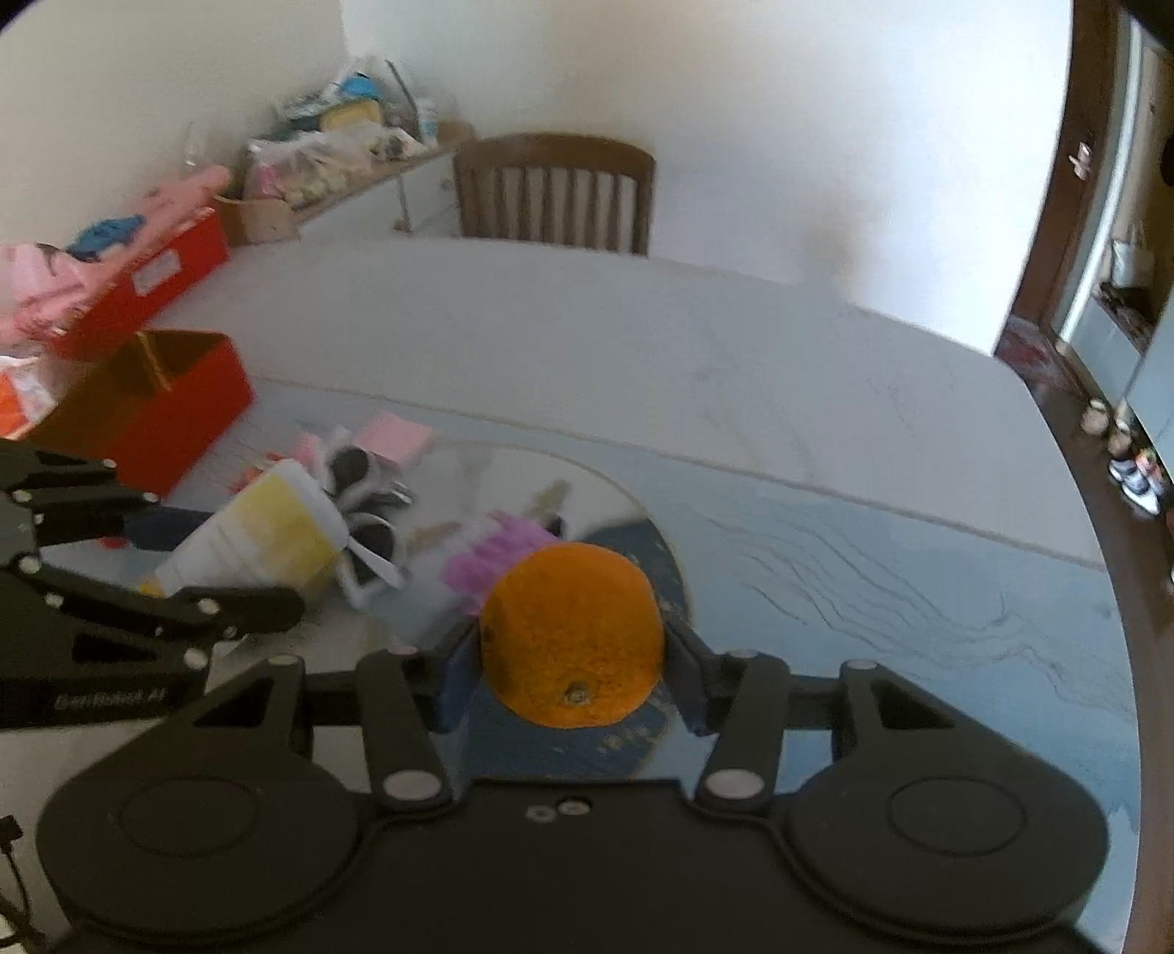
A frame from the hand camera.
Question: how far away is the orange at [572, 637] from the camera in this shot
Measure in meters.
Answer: 0.119 m.

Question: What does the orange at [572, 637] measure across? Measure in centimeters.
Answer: Around 4.3 cm across.

